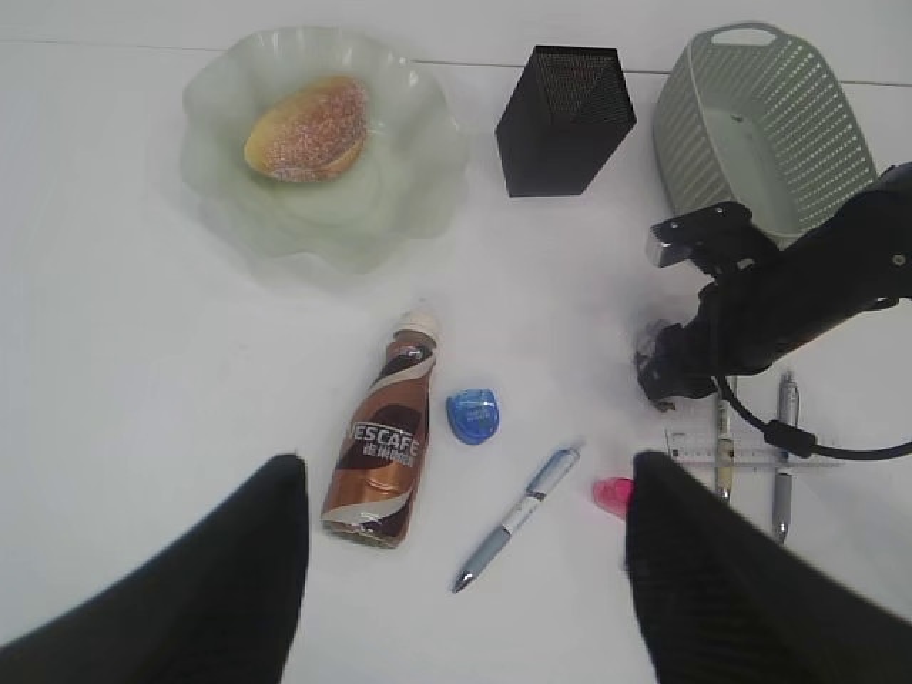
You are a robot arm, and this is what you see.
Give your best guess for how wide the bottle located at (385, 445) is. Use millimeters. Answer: About 52 mm
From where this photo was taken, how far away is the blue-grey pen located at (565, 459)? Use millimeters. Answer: About 535 mm
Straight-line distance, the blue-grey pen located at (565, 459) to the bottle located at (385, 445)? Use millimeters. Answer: About 152 mm
